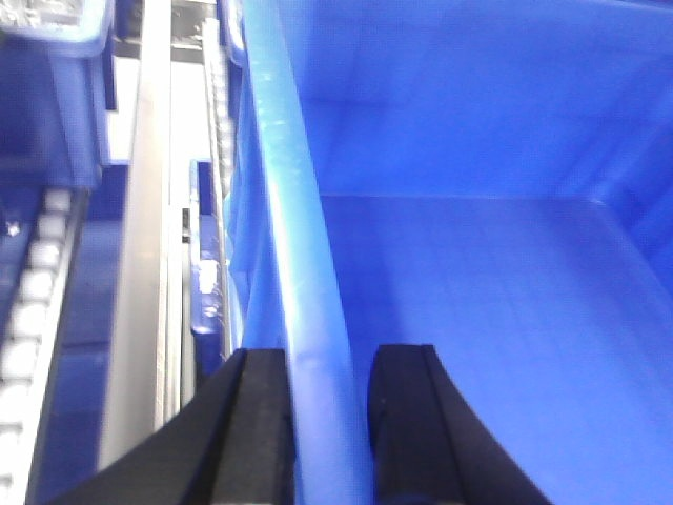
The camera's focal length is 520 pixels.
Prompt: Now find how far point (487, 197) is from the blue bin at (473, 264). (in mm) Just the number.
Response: 57

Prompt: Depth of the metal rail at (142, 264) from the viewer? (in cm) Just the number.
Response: 45.2

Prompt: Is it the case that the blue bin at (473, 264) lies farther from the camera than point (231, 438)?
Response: yes

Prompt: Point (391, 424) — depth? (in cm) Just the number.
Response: 8.6

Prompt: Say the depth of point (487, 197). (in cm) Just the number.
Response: 38.7

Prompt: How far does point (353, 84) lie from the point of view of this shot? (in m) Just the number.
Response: 0.276

